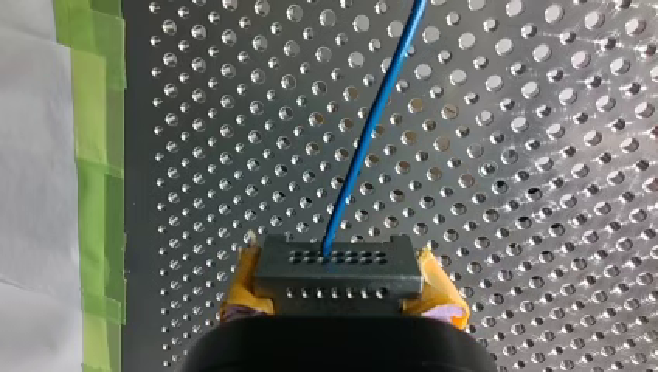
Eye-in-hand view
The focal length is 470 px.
Input: depth from camera for the surface at [160, 36]
[cm]
Output: 29.8
Input: Need depth of the surface at [205, 75] from the camera. [cm]
Output: 30.2
Input: the camera and the perforated table at [543, 155] less than 10 centimetres apart? Write 1 for yes and 0 for no.
Output: 0
Input: Given 20 centimetres, is the surface at [129, 103] nearer the camera than that? Write 1 for yes and 0 for no.
Output: 0
Input: Between the surface at [300, 172] and the surface at [604, 130], which is at greater depth?
Output: surface at [300, 172]
Input: What distance separates the surface at [359, 236] from the camera? [cm]
Output: 32.9
Input: I'm checking: the surface at [574, 149] further than 20 centimetres from the camera? Write 1 for yes and 0 for no.
Output: 1
Input: How far is the surface at [300, 172] from the perforated table at [543, 155]? [cm]
Output: 15.2
